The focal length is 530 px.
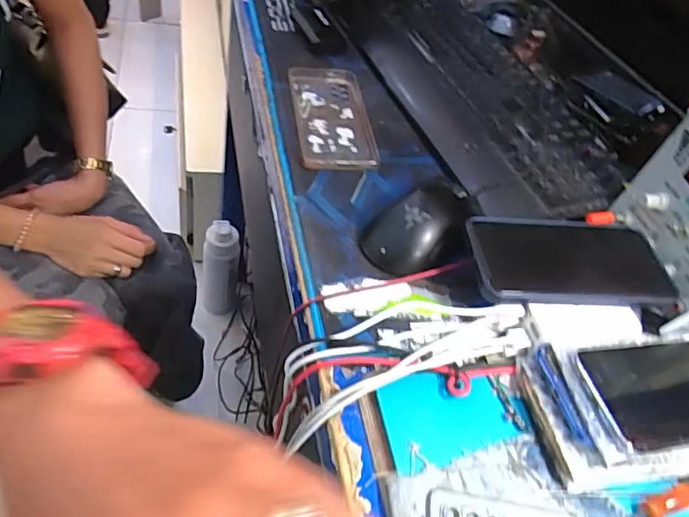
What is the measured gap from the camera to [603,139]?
0.586 m

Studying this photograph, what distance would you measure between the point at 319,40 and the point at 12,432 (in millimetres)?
574

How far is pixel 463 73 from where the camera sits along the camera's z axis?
639 millimetres

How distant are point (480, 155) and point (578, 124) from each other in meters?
0.139

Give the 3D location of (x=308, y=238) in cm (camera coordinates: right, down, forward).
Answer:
(-3.1, -1.7, 45.2)

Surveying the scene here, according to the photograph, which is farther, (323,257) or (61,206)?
(61,206)

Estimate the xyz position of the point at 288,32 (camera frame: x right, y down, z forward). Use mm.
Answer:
(-72, -296, 694)

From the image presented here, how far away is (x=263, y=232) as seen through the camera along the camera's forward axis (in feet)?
4.106

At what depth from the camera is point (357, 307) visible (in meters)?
0.407

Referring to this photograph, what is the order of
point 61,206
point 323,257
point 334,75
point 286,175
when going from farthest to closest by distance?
point 61,206
point 334,75
point 286,175
point 323,257

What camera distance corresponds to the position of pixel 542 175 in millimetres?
521

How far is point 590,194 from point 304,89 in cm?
32.3

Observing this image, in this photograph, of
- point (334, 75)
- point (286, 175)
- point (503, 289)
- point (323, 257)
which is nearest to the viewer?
point (503, 289)

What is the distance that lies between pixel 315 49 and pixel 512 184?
30.8 cm

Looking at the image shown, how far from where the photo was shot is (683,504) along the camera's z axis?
341mm

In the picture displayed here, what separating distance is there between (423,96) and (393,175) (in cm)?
13.9

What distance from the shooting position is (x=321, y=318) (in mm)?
403

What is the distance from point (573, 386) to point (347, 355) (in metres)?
0.152

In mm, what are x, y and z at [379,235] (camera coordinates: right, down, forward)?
(29, -19, 444)

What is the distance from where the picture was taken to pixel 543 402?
36.1 cm

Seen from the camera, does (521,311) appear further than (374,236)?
No

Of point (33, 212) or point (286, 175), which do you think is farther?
point (33, 212)

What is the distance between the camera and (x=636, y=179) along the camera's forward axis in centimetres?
49.0
